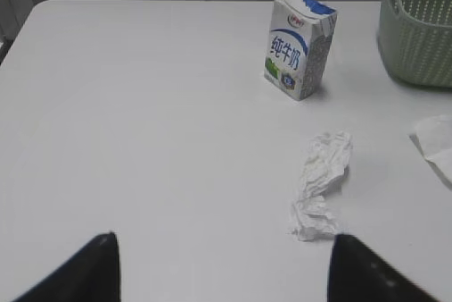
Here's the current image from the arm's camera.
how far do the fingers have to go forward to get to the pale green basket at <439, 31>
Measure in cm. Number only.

38.3

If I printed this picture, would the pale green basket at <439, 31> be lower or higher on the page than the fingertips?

higher

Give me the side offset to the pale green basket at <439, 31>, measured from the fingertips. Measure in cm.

23.2 right

